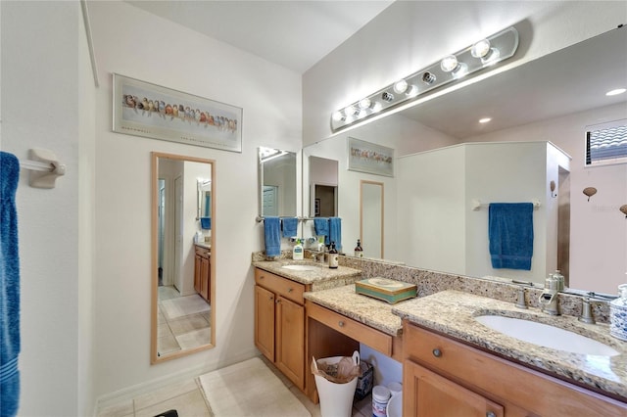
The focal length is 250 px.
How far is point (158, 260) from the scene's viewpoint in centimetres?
203

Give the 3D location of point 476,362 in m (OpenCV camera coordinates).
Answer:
(0.59, 0.56, 0.92)

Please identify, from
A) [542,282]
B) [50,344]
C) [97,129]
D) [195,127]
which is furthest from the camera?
[195,127]

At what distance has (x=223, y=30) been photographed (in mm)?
2205

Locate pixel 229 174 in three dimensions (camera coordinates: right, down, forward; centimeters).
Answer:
(-78, -32, 238)

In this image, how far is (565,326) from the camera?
1.04 metres

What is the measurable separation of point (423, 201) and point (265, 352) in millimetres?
1875

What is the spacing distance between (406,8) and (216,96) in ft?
5.47

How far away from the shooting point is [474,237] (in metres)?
1.48

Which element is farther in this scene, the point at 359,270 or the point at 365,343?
the point at 359,270

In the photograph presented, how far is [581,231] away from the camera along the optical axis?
1.20m

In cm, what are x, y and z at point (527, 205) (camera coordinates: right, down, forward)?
(110, -2, 131)

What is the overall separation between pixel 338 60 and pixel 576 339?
2.51m

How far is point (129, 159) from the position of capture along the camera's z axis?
6.31ft

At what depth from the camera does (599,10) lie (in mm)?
1096

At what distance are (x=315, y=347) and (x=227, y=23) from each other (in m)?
2.66

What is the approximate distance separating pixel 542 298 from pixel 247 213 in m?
2.17

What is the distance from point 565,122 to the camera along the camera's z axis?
1227 mm

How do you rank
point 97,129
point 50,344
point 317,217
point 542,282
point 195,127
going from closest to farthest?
point 50,344
point 542,282
point 97,129
point 195,127
point 317,217

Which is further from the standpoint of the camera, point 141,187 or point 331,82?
point 331,82

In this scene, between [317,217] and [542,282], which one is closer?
[542,282]

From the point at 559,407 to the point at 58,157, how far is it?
1.85 meters

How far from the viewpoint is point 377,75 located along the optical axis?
2.06m
